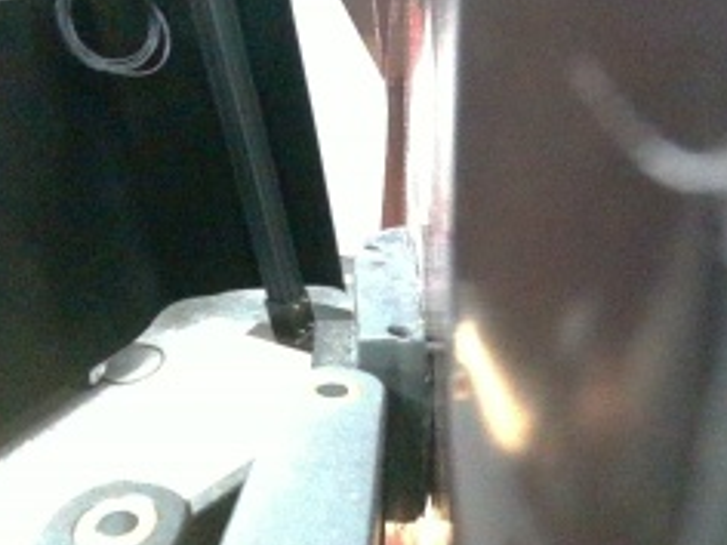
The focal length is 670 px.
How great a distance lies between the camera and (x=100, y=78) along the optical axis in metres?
1.534

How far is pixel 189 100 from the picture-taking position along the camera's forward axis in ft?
5.527

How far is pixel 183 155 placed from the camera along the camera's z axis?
1.732 m

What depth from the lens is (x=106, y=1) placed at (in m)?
1.500

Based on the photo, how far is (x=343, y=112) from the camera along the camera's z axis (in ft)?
6.065

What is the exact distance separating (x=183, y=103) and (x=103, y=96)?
0.674 feet

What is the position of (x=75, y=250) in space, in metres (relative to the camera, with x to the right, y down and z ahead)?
(-0.682, -0.052, 1.583)

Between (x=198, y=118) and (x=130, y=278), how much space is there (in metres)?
0.447

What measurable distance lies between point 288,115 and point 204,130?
249mm

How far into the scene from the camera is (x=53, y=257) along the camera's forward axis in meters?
1.546

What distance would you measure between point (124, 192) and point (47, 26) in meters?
0.414

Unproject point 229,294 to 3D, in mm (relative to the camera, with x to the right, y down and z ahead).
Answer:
(-383, 60, 1925)

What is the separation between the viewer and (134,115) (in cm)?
161.3

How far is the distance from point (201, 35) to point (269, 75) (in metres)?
0.181

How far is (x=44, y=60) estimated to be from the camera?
4.687 ft

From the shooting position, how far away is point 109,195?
1619 mm

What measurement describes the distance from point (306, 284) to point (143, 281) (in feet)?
1.423

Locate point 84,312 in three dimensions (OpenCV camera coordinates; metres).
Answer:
(-0.680, 0.097, 1.639)
